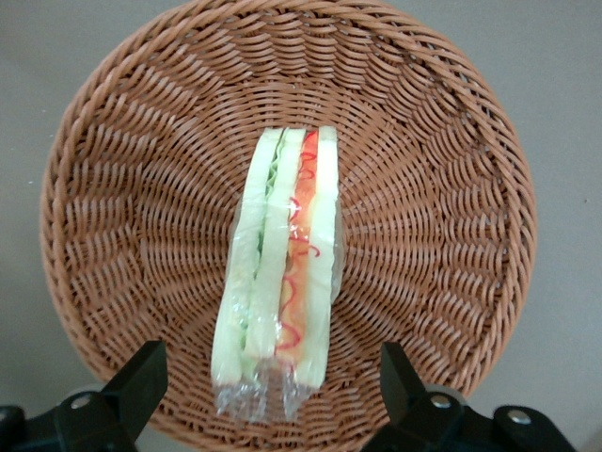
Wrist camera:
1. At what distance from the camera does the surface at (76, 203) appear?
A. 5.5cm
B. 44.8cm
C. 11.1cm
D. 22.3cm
D
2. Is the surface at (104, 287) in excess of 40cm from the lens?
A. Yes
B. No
B
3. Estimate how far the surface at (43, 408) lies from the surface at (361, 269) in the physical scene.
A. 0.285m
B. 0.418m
A
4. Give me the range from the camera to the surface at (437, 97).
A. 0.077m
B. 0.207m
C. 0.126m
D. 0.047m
B
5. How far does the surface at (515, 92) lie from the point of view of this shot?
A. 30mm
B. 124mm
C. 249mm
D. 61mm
C
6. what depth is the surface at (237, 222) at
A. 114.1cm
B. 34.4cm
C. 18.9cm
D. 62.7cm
C
